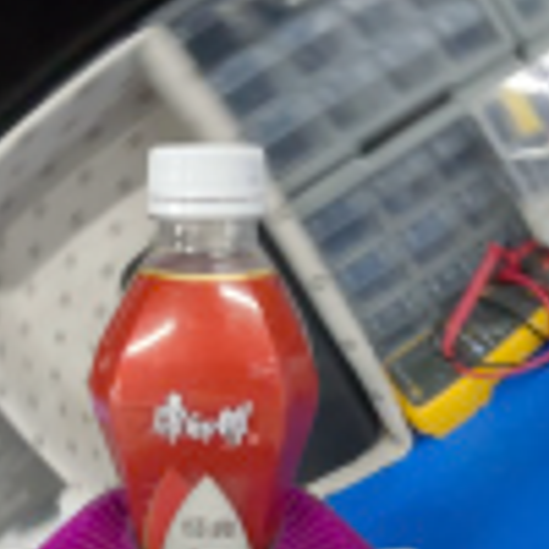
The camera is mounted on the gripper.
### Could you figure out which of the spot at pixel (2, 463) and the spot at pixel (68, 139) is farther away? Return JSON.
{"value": "spot at pixel (2, 463)"}

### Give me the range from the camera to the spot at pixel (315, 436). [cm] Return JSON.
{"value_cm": 33.5}

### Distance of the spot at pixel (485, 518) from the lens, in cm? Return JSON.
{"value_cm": 24.8}

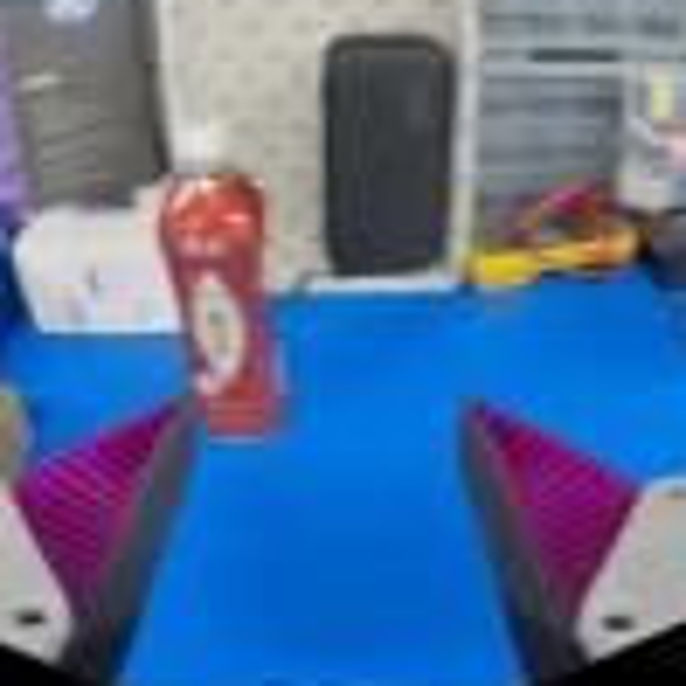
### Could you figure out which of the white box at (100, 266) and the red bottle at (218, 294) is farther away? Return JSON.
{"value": "white box"}

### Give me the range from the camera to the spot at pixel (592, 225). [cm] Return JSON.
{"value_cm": 55.1}

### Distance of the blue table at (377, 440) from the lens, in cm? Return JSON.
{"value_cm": 42.4}

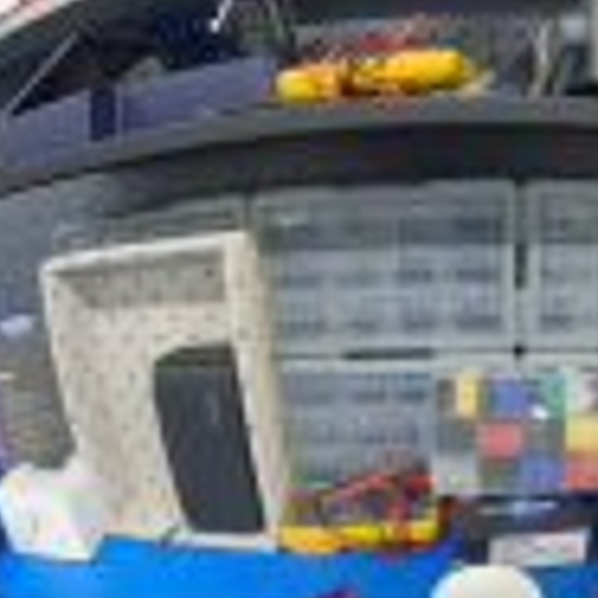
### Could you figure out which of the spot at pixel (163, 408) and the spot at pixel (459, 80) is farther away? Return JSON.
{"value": "spot at pixel (163, 408)"}

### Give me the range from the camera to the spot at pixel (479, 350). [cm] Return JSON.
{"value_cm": 58.2}

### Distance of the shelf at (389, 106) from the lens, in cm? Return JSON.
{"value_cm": 41.5}

